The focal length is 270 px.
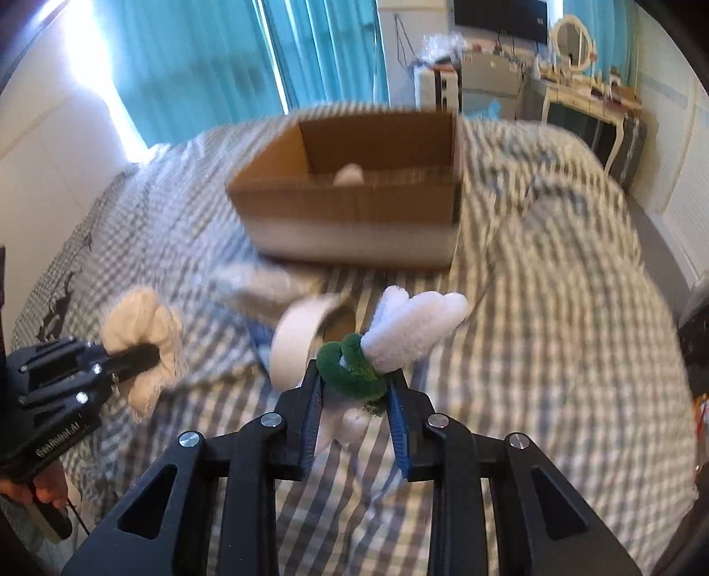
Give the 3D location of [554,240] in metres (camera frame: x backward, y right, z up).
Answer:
(-0.243, 0.227, 0.064)

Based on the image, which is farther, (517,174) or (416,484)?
(517,174)

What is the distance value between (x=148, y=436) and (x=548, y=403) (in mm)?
363

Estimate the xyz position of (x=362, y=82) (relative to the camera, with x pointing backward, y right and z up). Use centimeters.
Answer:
(-171.5, 7.2, 174.5)

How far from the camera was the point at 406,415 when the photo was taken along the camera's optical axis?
3.22 inches

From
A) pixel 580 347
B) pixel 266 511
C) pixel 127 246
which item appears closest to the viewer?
pixel 266 511

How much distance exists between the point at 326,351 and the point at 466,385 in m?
0.130

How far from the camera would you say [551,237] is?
0.247 metres

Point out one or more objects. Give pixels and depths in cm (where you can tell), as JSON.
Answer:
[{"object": "green band", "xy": [350, 371]}, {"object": "bed", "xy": [517, 295], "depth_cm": 21.7}]

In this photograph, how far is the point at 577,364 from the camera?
0.175 meters

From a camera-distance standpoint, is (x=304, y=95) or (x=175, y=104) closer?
(x=175, y=104)

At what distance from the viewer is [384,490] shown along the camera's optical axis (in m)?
0.159

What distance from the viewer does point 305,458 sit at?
6.8cm

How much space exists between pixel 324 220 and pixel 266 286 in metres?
0.077

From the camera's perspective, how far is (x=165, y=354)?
0.465 feet

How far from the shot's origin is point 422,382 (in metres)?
0.192

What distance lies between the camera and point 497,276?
0.229 meters

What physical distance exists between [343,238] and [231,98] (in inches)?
72.10
